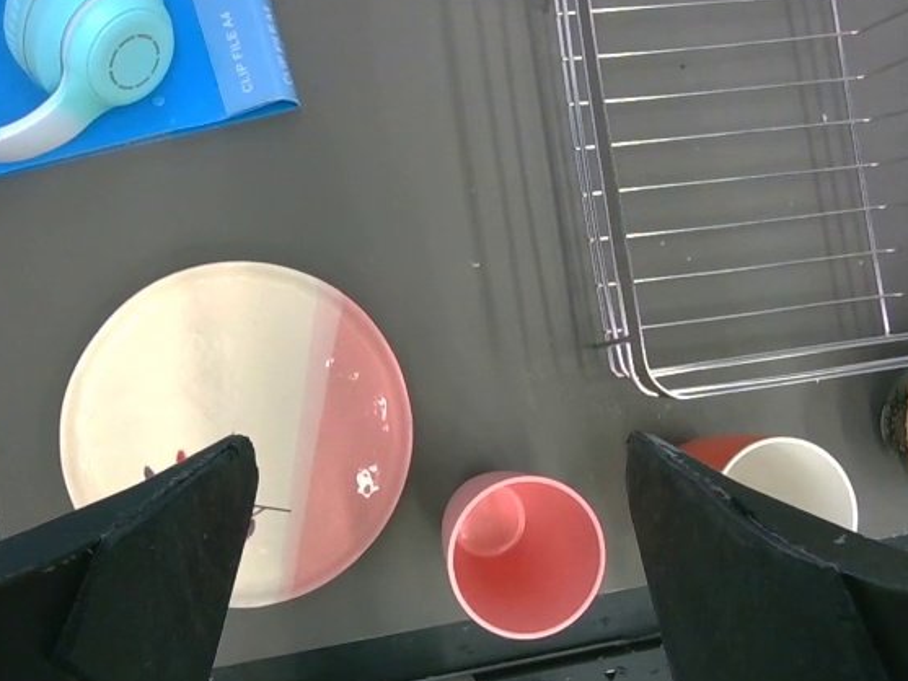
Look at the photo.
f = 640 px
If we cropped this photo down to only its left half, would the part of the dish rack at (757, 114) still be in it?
no
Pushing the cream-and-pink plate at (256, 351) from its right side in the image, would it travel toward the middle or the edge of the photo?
the edge
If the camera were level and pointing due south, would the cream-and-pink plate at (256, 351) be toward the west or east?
east
